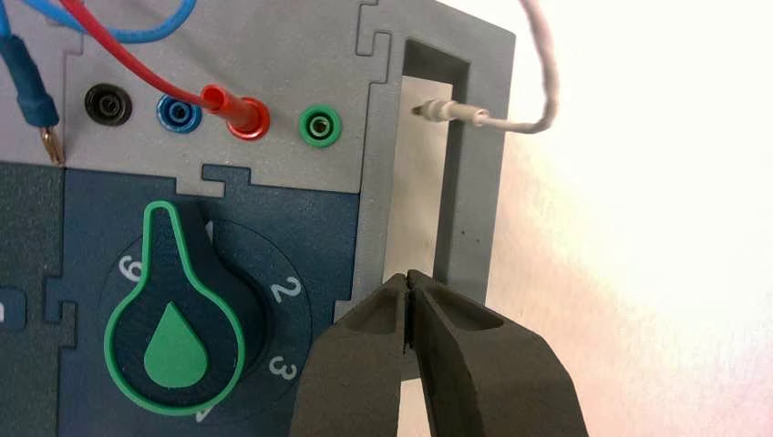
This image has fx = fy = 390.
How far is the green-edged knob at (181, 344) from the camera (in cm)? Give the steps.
Actual span ~ 4.7 cm
Opposite edges: (159, 412), (213, 250)
Span in the image = sqrt((213 - 159)**2 + (412 - 250)**2) = 171 px
Distance = focal length * actual span / span in the image = 390 * 4.7 / 171 = 10.7 cm
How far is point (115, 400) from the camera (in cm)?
12.4
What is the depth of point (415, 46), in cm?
12.7
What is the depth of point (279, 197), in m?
0.12
